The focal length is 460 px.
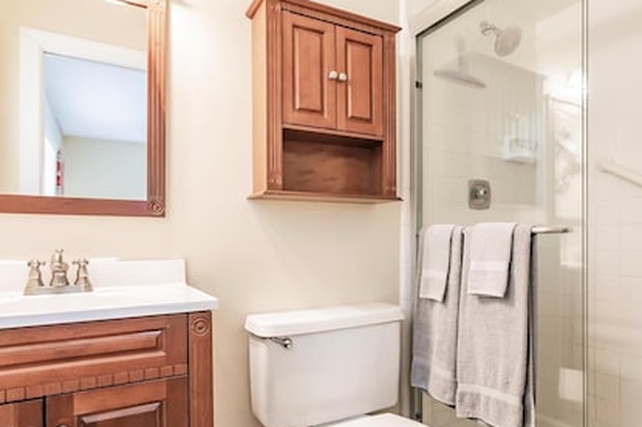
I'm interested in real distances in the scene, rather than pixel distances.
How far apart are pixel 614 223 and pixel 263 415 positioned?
1.70 metres

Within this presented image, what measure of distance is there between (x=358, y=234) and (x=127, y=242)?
2.64 ft

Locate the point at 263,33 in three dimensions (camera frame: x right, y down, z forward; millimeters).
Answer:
(-175, -584, 1578)

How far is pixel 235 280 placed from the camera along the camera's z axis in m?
1.61

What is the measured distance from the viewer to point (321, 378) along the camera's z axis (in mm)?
1452

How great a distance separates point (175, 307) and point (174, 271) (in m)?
0.45

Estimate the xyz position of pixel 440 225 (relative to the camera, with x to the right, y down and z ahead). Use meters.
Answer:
(0.46, 0.05, 1.70)

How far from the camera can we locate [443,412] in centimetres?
171

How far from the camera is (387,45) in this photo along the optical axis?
175 cm

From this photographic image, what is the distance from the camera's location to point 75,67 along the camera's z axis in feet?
4.91

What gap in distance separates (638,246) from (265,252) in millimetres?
1600

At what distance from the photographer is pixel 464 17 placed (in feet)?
5.70

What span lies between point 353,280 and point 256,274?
0.39 metres

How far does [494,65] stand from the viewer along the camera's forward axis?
1663mm

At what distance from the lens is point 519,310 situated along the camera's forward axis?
130 centimetres

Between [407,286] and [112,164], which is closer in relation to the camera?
[112,164]

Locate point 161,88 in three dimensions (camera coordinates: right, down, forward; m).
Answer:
(-0.49, -0.38, 1.55)

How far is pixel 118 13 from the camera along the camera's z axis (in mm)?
1540

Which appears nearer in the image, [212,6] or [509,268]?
[509,268]

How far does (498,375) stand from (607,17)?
173cm

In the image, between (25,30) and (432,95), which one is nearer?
(25,30)
